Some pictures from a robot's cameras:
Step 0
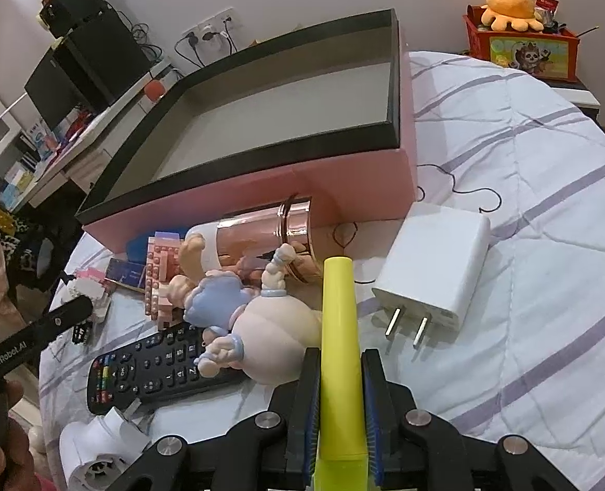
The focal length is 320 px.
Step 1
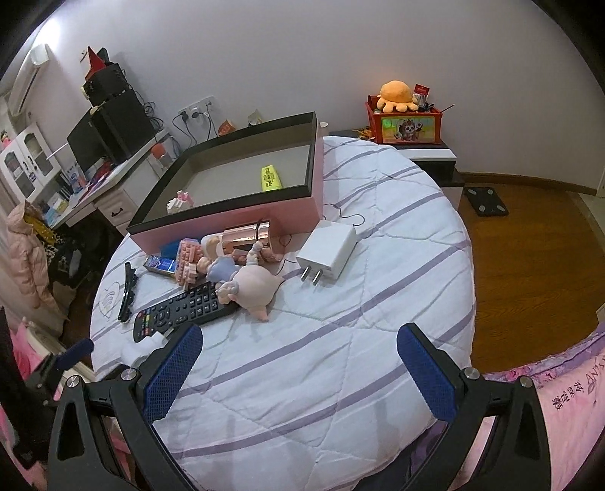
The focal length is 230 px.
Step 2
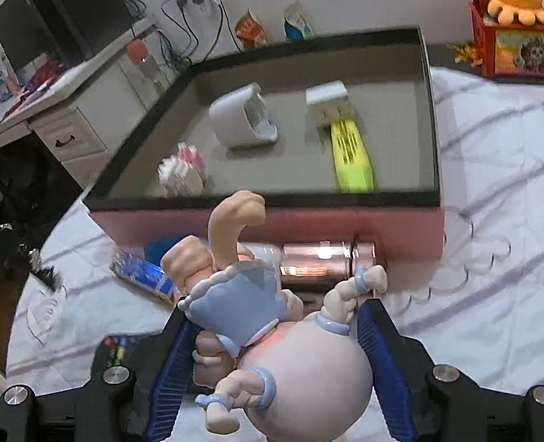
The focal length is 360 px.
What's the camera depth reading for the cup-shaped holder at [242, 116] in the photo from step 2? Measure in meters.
0.309 m
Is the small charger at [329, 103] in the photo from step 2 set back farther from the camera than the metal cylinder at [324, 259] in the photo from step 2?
Yes
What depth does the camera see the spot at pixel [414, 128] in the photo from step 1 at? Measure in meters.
0.807 m
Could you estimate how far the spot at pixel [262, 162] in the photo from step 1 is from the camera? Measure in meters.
0.382 m
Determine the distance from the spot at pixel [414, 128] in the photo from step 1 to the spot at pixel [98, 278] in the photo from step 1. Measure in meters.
2.293 m
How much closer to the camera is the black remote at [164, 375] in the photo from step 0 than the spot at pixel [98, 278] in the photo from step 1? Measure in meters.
1.199 m
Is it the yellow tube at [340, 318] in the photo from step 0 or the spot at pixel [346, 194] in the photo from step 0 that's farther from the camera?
The spot at pixel [346, 194] in the photo from step 0
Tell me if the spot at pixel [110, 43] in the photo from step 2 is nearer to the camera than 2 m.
Yes
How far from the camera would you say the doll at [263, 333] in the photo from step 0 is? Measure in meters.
0.120 m
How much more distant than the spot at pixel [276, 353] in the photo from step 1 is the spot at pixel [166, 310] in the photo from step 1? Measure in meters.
0.047 m
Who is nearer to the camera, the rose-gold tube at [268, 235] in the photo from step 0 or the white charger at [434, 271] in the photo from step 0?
The white charger
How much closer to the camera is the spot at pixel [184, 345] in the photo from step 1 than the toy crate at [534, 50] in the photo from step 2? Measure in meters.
0.589 m
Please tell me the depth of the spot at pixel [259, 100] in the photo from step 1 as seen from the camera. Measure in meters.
0.994 m
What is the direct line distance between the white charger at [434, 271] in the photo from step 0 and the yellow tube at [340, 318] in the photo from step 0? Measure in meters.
0.043 m
